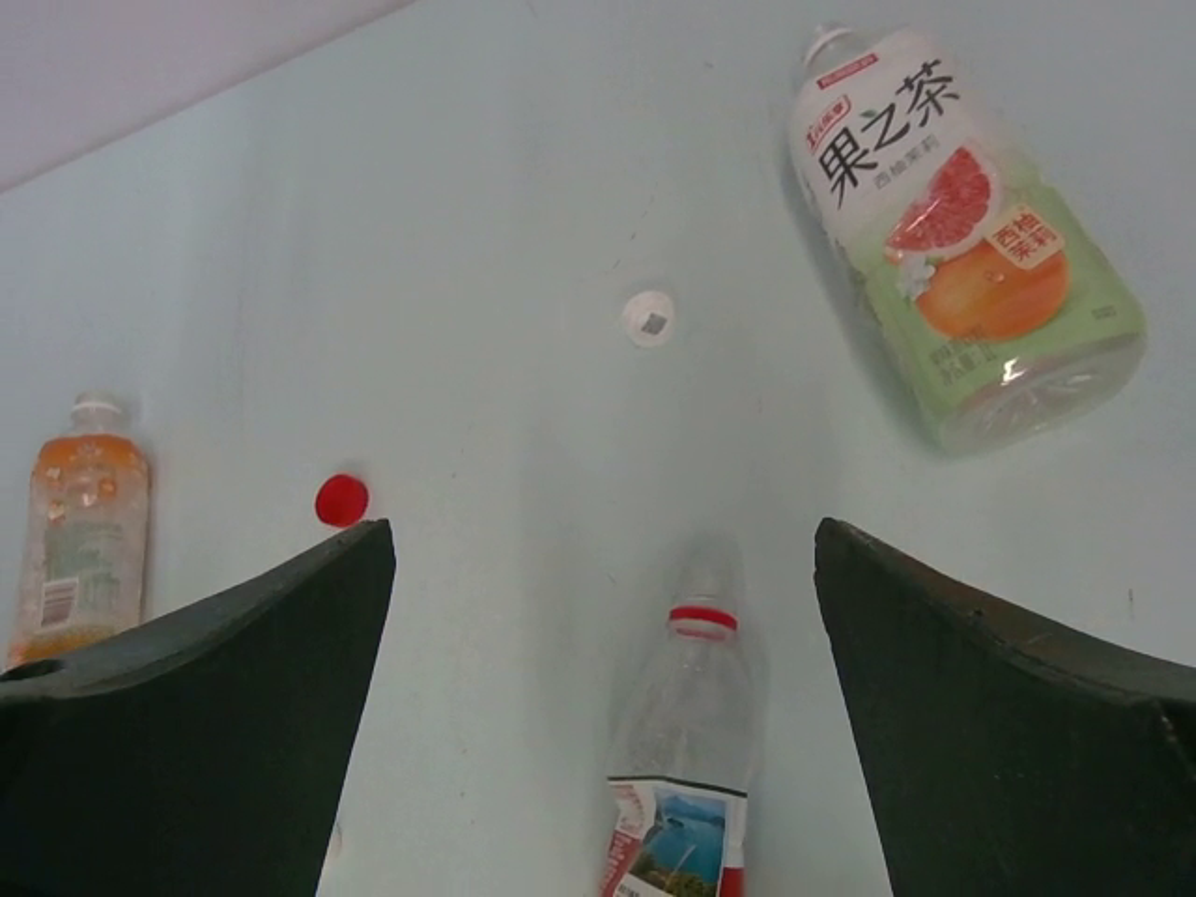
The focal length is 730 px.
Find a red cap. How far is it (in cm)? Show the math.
Position in the image: (342, 499)
Edges: (334, 525), (350, 475)
Apparent span = sqrt((350 - 334)^2 + (525 - 475)^2) = 52 px
Actual span ≈ 3.2 cm
Distance from the camera = focal length * actual span / apparent span = 730 * 3.2 / 52 = 44.9 cm
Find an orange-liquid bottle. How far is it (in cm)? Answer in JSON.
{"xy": [88, 484], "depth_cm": 47.7}
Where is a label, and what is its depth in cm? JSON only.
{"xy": [679, 830], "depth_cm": 27.0}
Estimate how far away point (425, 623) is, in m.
0.405
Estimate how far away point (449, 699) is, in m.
0.385
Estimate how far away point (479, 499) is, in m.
0.416
